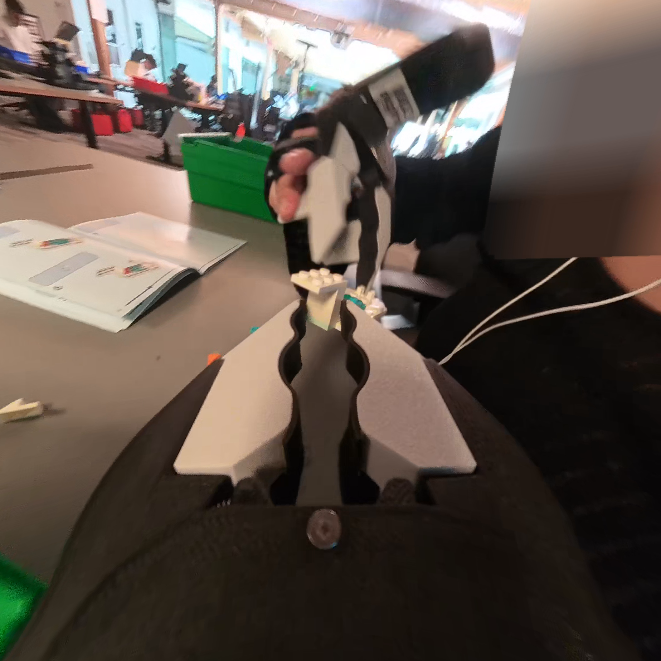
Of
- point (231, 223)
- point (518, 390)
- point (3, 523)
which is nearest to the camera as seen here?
point (3, 523)

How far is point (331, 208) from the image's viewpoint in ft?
0.555

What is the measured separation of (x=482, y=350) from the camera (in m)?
0.223

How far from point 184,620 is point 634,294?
0.769 ft

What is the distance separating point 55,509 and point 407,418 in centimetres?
17.5

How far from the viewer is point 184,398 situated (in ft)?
0.261

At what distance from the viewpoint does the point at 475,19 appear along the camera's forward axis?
3999 mm

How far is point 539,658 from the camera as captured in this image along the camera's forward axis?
38 millimetres

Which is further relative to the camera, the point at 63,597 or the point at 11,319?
the point at 11,319

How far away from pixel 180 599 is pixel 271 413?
0.039 meters

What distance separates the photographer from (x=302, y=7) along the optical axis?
452.8cm

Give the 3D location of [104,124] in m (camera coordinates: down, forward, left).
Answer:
(-3.190, 4.442, 3.506)

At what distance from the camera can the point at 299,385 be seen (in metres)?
0.236

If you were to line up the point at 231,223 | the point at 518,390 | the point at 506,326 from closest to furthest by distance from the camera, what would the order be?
the point at 518,390
the point at 506,326
the point at 231,223

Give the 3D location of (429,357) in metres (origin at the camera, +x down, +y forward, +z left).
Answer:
(0.026, 0.285, -0.097)

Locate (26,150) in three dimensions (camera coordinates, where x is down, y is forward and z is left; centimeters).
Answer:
(-35.2, 55.9, 59.5)

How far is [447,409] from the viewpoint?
7.8cm

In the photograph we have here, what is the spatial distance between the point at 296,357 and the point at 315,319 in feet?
0.143

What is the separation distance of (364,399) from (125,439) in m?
0.165

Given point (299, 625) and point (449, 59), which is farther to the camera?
point (449, 59)

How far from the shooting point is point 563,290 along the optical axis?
0.649 ft

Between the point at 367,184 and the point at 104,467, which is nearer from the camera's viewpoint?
the point at 104,467

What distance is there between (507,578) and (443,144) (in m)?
5.653
